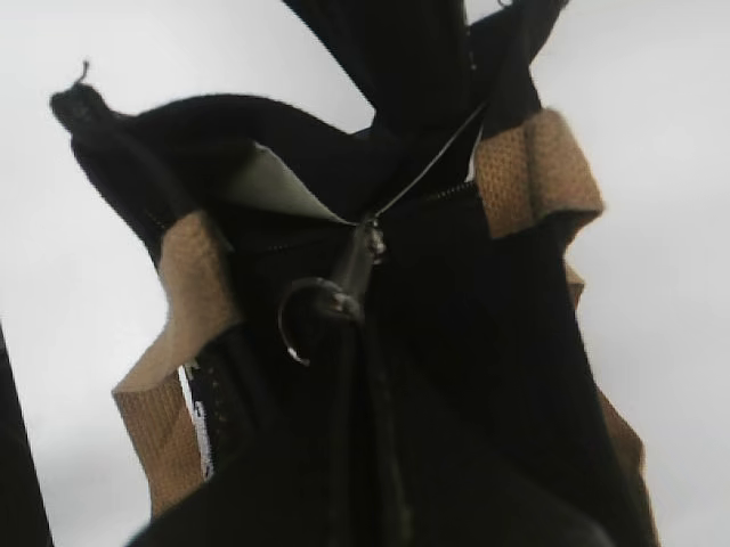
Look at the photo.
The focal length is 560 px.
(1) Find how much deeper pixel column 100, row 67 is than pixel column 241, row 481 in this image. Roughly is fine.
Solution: I'd say 26 cm.
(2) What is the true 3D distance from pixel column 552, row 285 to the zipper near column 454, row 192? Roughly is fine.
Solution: Best guess: 3 cm.
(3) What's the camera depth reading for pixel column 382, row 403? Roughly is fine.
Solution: Maybe 9 cm.
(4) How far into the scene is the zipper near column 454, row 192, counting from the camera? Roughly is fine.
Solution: Depth: 13 cm.
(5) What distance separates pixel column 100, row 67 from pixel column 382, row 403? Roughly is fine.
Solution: 31 cm or so.
